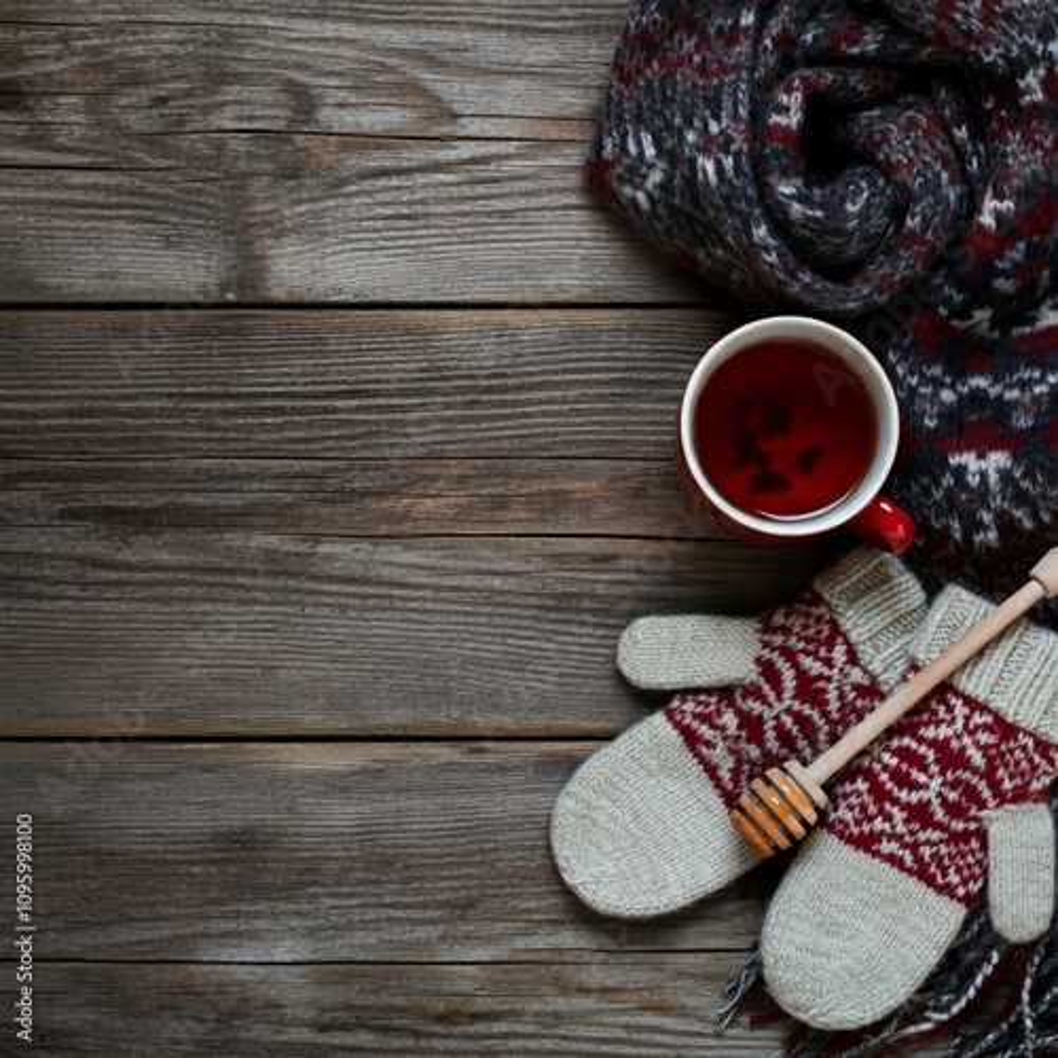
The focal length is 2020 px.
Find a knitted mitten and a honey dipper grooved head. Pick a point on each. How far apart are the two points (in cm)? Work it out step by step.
Knitted mitten: at (726, 733), depth ≈ 97.3 cm
Honey dipper grooved head: at (779, 809), depth ≈ 93.7 cm
Offset in the image plane ≈ 3.8 cm
Depth offset = 97.3 − 93.7 = 3.6 cm
Distance = √(offset in the image plane² + depth offset²) = √(3.8² + 3.6²) = 5.2 cm
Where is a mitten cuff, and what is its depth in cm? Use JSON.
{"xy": [874, 610], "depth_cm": 96.5}
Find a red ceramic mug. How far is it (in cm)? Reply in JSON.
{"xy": [792, 434], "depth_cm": 94.3}
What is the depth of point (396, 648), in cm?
97.9
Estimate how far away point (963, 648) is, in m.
0.938
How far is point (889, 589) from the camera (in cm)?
96.5
